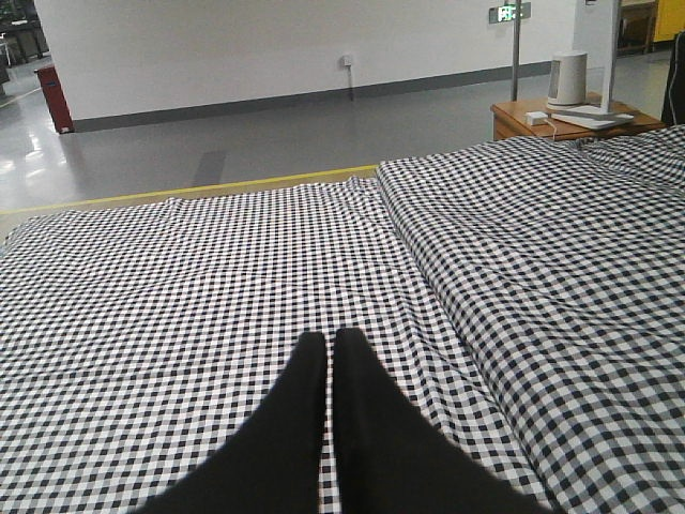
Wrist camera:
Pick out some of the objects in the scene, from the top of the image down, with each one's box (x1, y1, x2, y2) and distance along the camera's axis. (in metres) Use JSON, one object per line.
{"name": "white cylindrical speaker", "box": [548, 51, 588, 108], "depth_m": 1.805}
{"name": "wooden side table", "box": [490, 97, 666, 140], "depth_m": 1.894}

